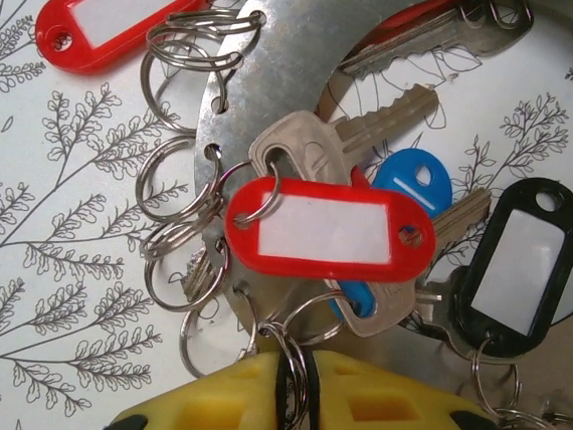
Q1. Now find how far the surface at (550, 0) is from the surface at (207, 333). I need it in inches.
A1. ~4.9 in.

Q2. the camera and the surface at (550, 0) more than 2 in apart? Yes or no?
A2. Yes.

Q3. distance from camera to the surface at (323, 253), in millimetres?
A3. ~88 mm.

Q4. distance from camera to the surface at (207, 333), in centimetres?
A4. ~10.5 cm.

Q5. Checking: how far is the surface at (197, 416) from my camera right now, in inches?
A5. ~2.8 in.

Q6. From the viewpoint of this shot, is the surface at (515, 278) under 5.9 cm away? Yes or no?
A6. No.

